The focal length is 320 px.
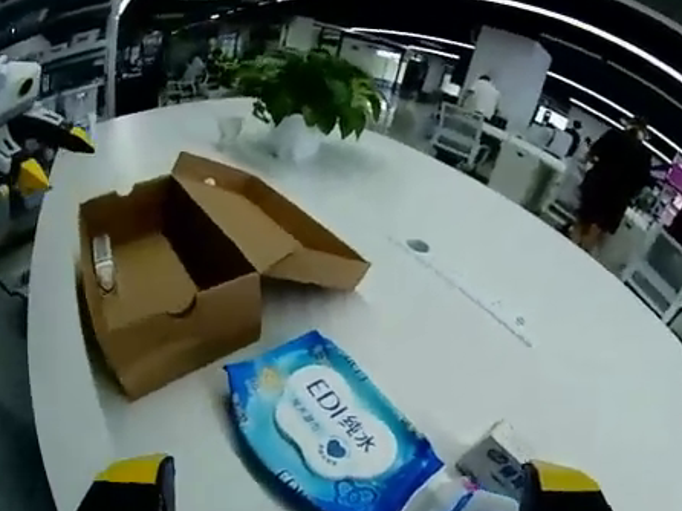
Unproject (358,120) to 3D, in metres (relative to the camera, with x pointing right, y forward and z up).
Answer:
(0.040, 0.716, 0.321)

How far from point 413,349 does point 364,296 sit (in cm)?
9.8

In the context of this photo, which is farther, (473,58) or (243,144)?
(473,58)

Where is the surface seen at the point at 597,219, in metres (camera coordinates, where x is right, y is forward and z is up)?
(2.055, 2.029, 0.398)

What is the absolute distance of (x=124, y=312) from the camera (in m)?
0.316

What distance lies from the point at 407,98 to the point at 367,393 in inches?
244.92

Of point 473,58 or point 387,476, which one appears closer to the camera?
point 387,476

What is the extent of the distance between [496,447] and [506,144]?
3.202 m

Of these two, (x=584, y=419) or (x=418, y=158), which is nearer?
(x=584, y=419)

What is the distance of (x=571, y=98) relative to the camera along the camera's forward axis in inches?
162.12

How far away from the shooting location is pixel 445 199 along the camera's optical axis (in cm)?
78.5

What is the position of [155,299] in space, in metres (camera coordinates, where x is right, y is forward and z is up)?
(-0.224, 0.343, -0.044)

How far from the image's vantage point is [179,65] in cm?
459.3

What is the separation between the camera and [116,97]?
1.947m

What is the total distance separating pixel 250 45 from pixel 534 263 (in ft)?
20.616

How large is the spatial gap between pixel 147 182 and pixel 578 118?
245.37 inches

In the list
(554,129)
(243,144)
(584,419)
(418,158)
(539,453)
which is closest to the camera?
(539,453)

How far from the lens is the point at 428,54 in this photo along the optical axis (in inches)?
195.99

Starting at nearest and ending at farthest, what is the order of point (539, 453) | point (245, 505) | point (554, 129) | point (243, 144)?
point (245, 505) → point (539, 453) → point (243, 144) → point (554, 129)

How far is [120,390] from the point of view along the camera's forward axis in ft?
0.787

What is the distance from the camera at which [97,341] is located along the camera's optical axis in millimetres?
277

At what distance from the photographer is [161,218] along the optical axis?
0.460 metres

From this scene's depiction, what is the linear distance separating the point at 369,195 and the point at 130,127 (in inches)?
41.77
